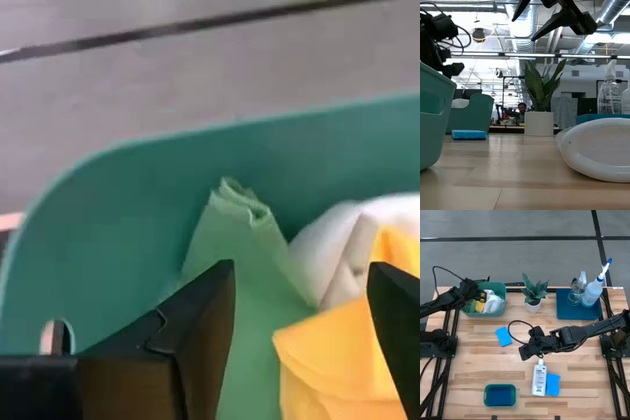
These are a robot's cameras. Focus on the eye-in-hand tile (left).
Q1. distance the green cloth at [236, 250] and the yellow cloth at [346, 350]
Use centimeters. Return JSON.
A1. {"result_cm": 7}

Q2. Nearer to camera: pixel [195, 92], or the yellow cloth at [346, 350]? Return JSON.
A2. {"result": "yellow cloth at [346, 350]"}

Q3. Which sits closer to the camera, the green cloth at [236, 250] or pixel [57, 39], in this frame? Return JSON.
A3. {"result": "green cloth at [236, 250]"}

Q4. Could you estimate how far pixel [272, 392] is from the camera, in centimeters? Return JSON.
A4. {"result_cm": 21}

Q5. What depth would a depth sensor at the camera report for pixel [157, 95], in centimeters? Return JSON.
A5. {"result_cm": 156}

